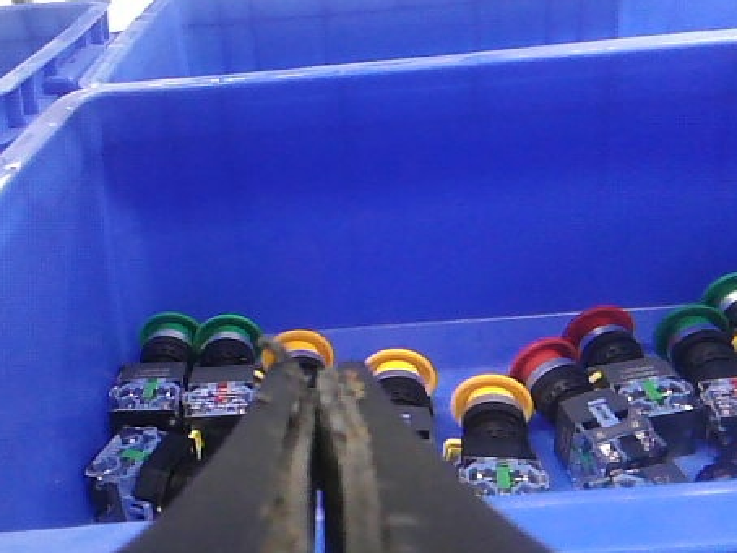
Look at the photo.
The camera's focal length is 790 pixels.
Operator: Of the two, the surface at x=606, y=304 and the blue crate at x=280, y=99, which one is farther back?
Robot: surface at x=606, y=304
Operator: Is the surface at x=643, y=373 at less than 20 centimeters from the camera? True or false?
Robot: false
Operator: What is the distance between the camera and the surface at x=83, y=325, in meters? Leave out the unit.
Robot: 0.37
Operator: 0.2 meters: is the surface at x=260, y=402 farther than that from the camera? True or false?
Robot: false
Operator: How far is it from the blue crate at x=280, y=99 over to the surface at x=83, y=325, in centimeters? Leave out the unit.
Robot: 15
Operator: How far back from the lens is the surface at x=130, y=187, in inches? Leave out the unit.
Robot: 16
